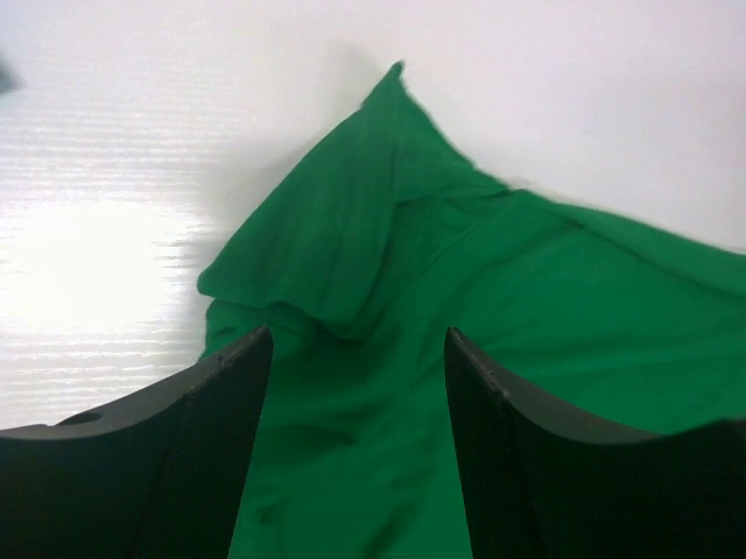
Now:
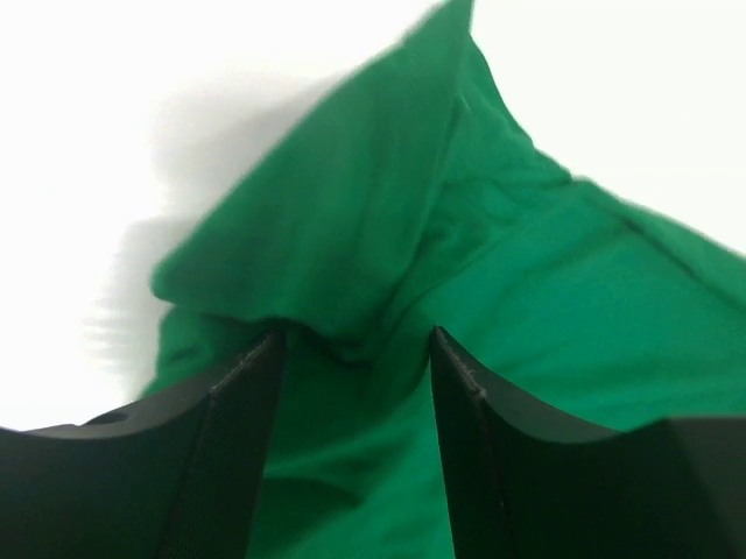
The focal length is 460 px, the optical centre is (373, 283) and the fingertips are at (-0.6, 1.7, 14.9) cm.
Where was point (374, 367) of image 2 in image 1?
[365, 344]
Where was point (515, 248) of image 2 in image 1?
[471, 248]
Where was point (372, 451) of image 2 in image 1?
[365, 406]
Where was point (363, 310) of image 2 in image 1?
[348, 303]
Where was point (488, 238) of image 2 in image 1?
[446, 242]
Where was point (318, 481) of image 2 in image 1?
[318, 427]
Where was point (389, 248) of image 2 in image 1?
[363, 257]
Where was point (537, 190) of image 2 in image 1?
[482, 202]
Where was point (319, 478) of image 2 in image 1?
[319, 424]
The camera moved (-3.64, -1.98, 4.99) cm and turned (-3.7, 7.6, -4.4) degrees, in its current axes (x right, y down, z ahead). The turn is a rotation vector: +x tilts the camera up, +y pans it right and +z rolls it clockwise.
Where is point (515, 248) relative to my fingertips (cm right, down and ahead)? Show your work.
In image 1: (471, 248)
Lens distortion: small
With the camera's turn undone = (471, 248) rotated by (3.7, -7.6, 4.4) degrees = (413, 224)
Parallax in x = 413 - 515 = -102 px
Pixels from centre = 413 - 373 = 40 px
Depth = (focal length * move right - pixels from centre * move ahead) / parallax = (460 * (-3.64) - 40 * 4.99) / (-102) = (-1674.4 - 199.6) / (-102) = -1874 / (-102) = 18.4 cm
Right of the camera = (x - centre x) * depth / focal length = (515 - 373) * 18.4 / 460 = 5.7 cm
Down from the camera = (y - centre y) * depth / focal length = (248 - 283) * 18.4 / 460 = -1.4 cm
From the fingertips = (right, down, depth) - fingertips = (5.7, -1.4, 18.4) - (-0.6, 1.7, 14.9) = (6.3, -3.1, 3.5) cm
If I closed now, would that point be between the fingertips? no
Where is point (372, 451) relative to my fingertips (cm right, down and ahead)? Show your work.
In image 1: (365, 406)
Lens distortion: small
With the camera's turn undone = (365, 406) rotated by (3.7, -7.6, 4.4) degrees = (296, 373)
Parallax in y = 373 - 451 = -78 px
Pixels from centre = 373 - 283 = 90 px
Depth = (focal length * move down - pixels from centre * move ahead) / parallax = (460 * (-1.98) - 90 * 4.99) / (-78) = (-910.8 - 449.1) / (-78) = -1359.9 / (-78) = 17.4 cm
Right of the camera = (x - centre x) * depth / focal length = (372 - 373) * 17.4 / 460 = 0.0 cm
Down from the camera = (y - centre y) * depth / focal length = (451 - 283) * 17.4 / 460 = 6.4 cm
From the fingertips = (right, down, depth) - fingertips = (0.0, 6.4, 17.4) - (-0.6, 1.7, 14.9) = (0.6, 4.7, 2.5) cm
If I closed now, would that point be between the fingertips? no
